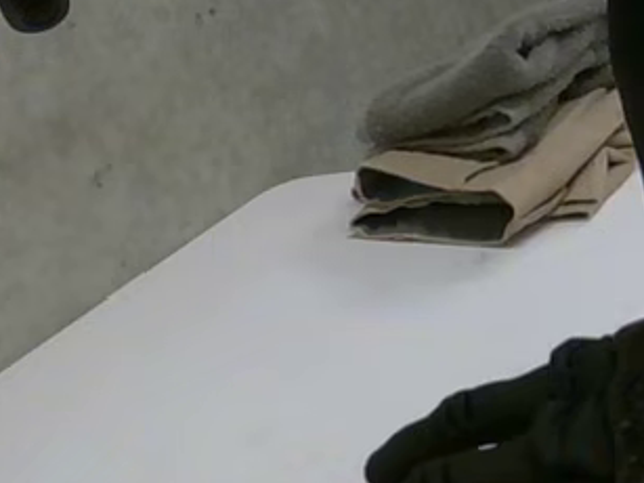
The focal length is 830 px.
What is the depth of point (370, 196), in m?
0.677
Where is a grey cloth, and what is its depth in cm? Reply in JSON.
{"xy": [481, 106], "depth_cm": 59.3}
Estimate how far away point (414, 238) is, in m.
0.644
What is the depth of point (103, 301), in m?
0.808
